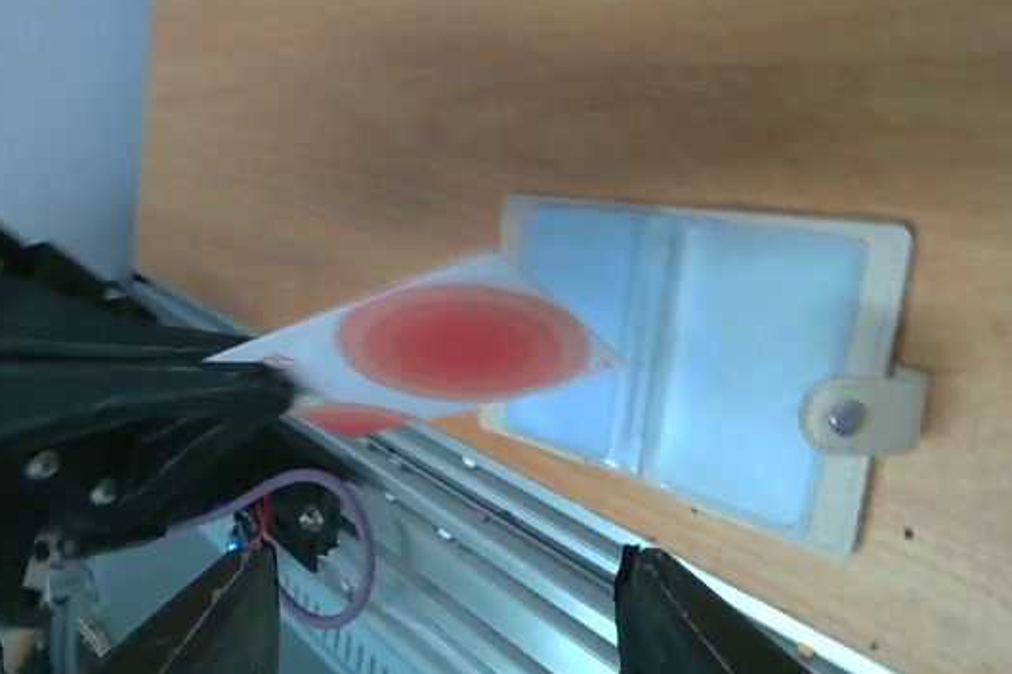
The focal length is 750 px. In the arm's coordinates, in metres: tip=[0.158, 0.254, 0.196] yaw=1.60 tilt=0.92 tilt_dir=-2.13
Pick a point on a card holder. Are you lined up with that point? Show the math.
Card holder: at (755, 401)
Spot straight below the gripper: (864, 454)
Gap right in the picture ~ -0.043 m
Gap up in the picture ~ 0.008 m
Picture right, in the arm's axes = (cos(yaw), sin(yaw)) = (cos(1.60), sin(1.60)) = (-0.029, 1.000)
Picture up, in the arm's axes = (-sin(yaw), cos(yaw)) = (-1.000, -0.029)
Move = gap right * picture right + gap up * picture up = -0.043 * (-0.029, 1.000) + 0.008 * (-1.000, -0.029) = (-0.007, -0.043) m
Goal = tip + move = (0.158, 0.254) + (-0.007, -0.043) = (0.151, 0.211) m
Distance to move = sqrt((-0.007)**2 + (-0.043)**2) = 0.044 m
Lined up (within 0.02 m)? 0.044 >= 0.02, so no
